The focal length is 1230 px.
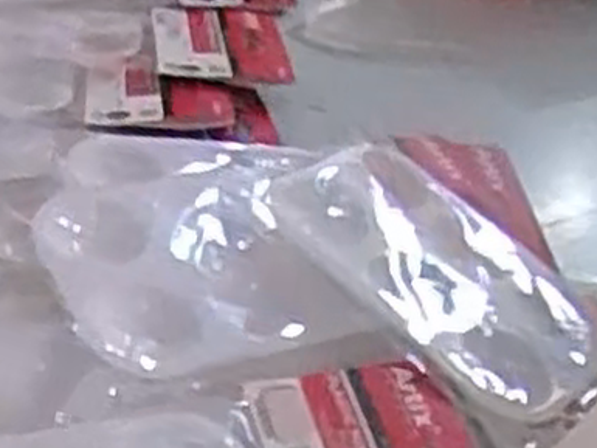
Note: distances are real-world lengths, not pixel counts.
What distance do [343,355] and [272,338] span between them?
2.4cm

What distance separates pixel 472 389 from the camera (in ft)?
1.288

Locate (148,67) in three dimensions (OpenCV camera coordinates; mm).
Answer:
(-69, -72, 564)

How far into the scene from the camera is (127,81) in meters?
0.560

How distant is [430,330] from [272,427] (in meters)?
0.069

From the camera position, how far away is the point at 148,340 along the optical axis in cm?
38.8

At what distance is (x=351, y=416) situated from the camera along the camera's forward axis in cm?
37.7

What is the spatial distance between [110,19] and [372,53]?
133 mm

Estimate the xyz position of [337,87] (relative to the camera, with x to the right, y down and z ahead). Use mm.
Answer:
(20, -71, 644)

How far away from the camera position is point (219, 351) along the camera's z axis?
0.388 metres

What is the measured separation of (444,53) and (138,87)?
160mm

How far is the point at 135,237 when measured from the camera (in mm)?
418

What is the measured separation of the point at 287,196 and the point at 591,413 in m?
0.126

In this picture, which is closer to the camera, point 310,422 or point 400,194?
point 310,422

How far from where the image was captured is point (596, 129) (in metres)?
0.594

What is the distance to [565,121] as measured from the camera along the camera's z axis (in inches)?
23.63

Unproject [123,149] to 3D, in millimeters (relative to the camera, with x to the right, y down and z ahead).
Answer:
(-69, -29, 483)

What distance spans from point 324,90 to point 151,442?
0.324 m

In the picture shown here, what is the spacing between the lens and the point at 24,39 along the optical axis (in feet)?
1.928
